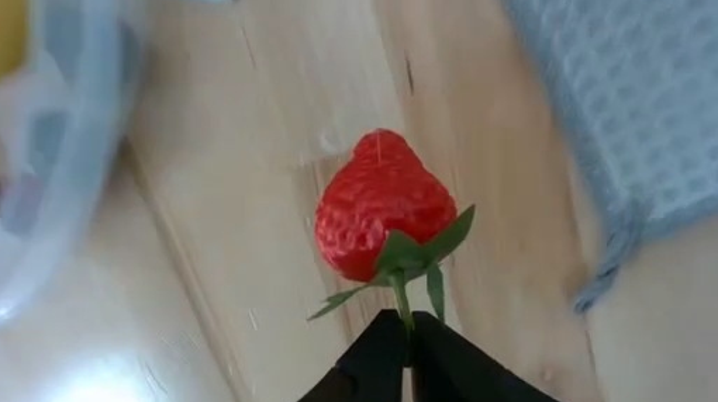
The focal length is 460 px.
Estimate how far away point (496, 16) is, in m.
0.13
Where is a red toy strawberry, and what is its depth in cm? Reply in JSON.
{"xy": [392, 229], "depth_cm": 9.0}
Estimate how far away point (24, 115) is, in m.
0.16
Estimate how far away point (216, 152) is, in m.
0.16
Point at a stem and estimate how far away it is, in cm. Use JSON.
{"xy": [397, 280], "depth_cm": 9.2}
